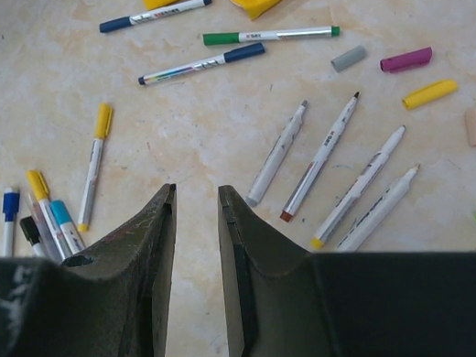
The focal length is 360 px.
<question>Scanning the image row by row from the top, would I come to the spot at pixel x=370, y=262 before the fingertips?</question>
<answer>No.</answer>
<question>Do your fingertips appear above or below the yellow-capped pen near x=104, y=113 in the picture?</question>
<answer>Below.</answer>
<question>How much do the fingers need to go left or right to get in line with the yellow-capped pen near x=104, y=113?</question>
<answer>Left by 11.1 centimeters.</answer>
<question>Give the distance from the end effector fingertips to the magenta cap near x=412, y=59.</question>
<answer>Around 26.6 centimeters.</answer>
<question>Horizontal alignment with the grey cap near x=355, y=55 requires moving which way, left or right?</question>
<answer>Right.</answer>
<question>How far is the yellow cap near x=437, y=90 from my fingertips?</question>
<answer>Around 25.9 centimeters.</answer>
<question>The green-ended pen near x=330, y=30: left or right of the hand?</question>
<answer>Right.</answer>
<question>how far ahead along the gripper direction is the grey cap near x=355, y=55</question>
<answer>Around 19.7 centimeters.</answer>
